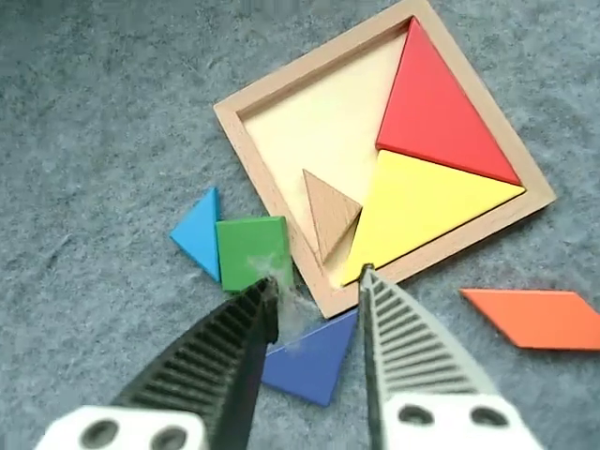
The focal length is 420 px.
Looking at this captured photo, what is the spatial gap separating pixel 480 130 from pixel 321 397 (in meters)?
0.143

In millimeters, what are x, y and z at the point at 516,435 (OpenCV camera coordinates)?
(34, 33, 66)

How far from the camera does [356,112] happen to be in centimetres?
21.4

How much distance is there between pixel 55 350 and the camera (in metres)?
0.218

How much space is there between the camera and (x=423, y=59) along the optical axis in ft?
0.674

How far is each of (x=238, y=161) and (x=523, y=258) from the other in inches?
5.75

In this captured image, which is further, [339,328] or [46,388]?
[46,388]

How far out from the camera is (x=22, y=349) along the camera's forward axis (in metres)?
0.220

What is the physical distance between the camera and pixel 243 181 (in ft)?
0.716

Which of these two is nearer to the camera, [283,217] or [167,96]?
[283,217]

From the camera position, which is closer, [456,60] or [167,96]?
[456,60]

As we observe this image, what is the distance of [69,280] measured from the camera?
0.727 feet

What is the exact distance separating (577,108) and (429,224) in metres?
0.092

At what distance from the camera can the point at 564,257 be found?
196 mm

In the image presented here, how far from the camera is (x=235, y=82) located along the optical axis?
0.225m

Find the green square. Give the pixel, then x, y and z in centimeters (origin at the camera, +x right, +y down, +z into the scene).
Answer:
[248, 247], at (-2.4, 1.1, 20.0)

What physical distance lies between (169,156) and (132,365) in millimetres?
108

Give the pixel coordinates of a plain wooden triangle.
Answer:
(330, 211)

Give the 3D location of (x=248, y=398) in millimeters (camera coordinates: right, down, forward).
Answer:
(-12, 42, 102)
